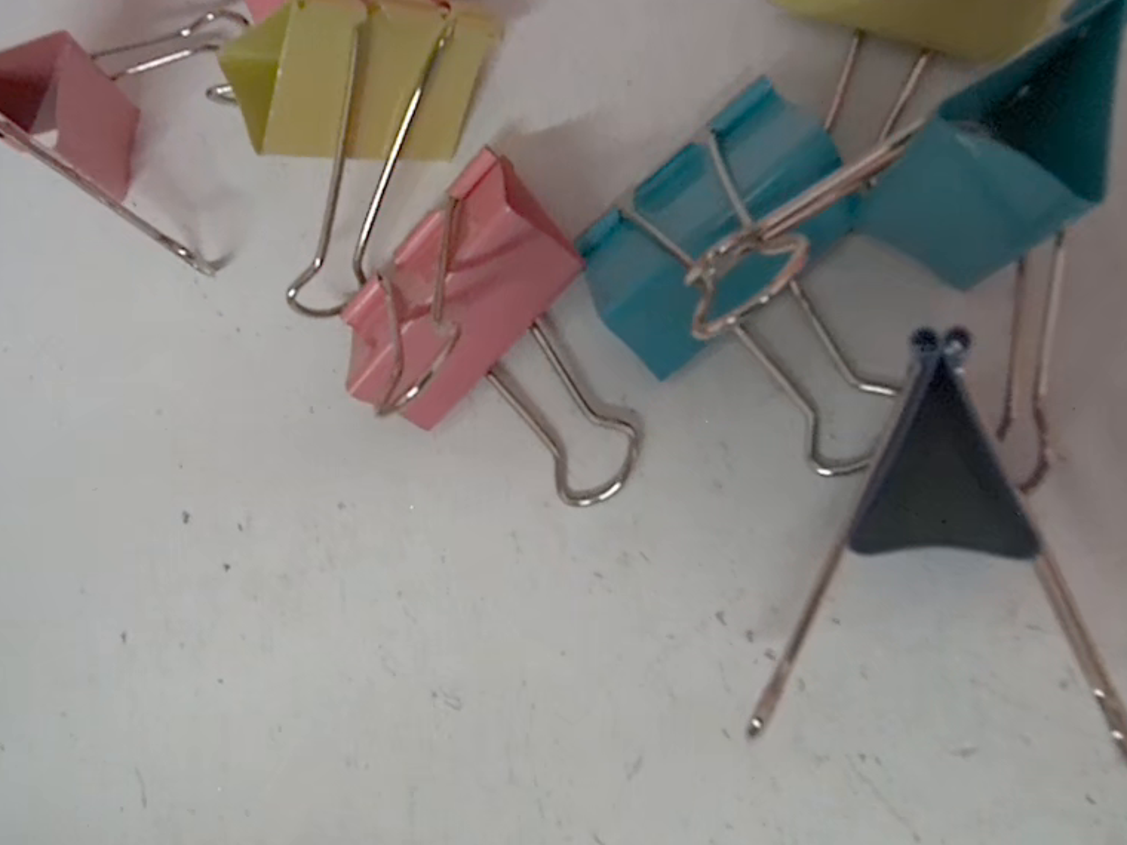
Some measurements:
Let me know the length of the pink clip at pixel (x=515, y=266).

Roughly 2.2 in.

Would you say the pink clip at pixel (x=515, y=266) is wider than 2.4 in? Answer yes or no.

No

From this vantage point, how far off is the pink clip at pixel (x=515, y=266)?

It's roughly 7.8 in from the lens.

